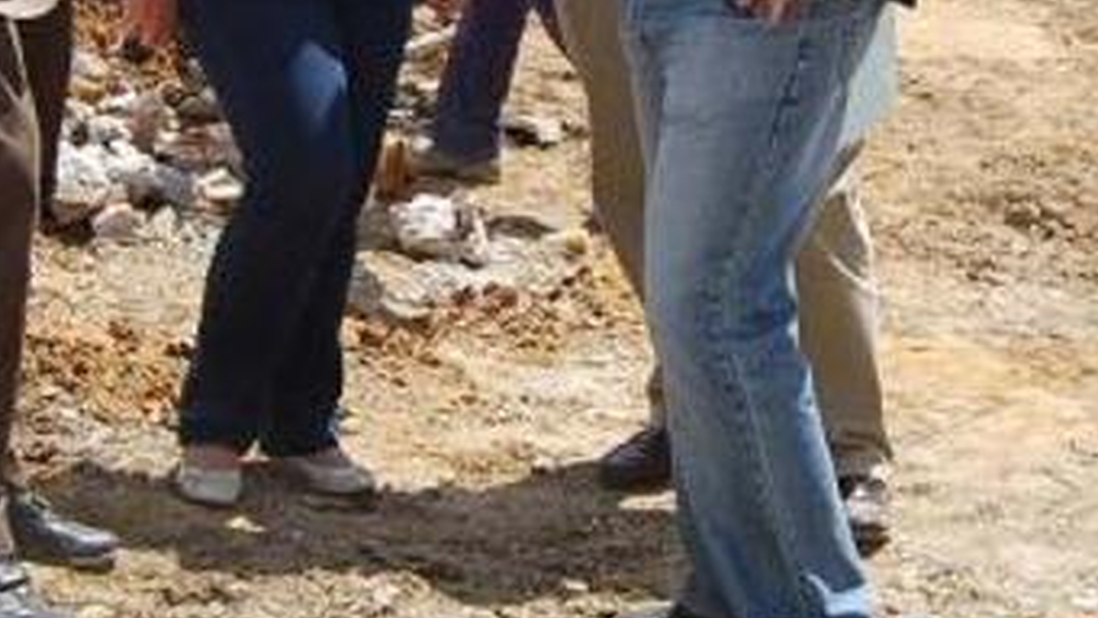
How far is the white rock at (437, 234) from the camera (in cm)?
695.3
